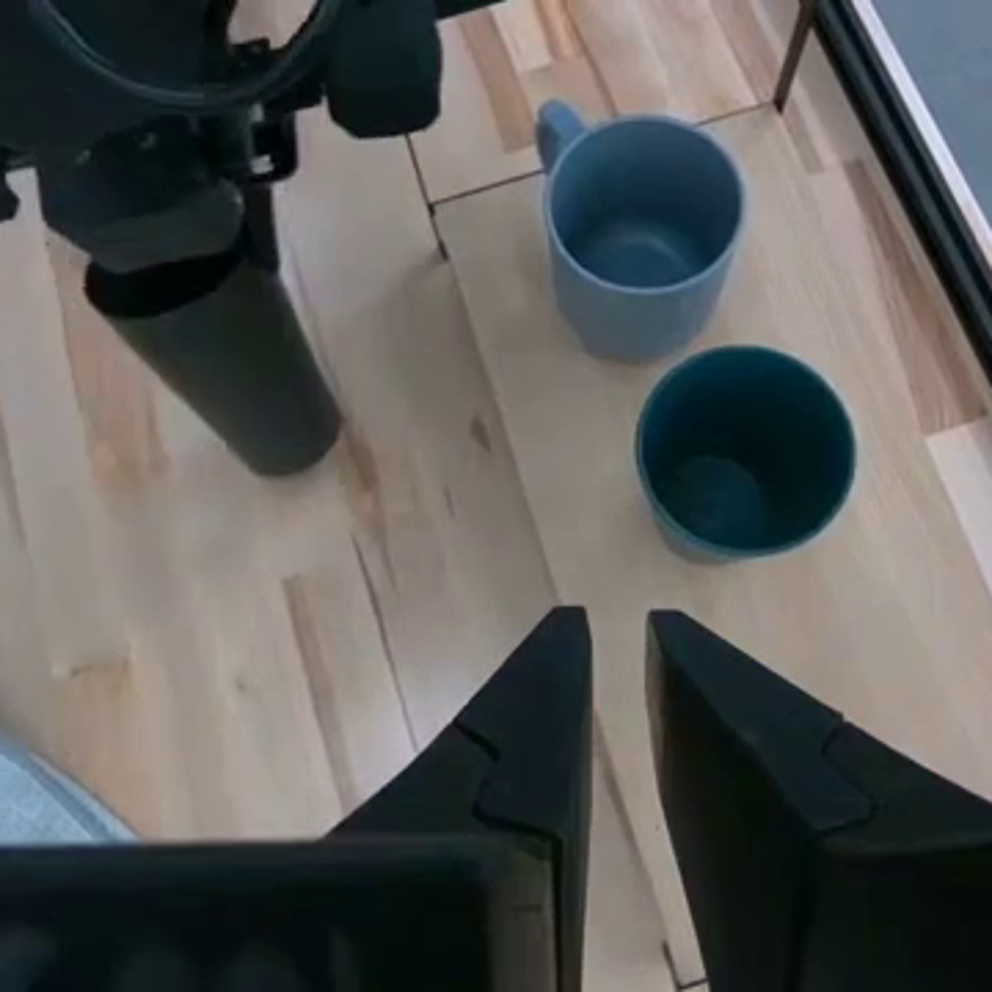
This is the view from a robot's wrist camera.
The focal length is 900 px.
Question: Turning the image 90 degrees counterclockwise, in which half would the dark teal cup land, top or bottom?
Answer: top

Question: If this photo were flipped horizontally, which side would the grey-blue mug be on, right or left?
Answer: left

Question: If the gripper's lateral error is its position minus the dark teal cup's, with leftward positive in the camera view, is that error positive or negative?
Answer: positive

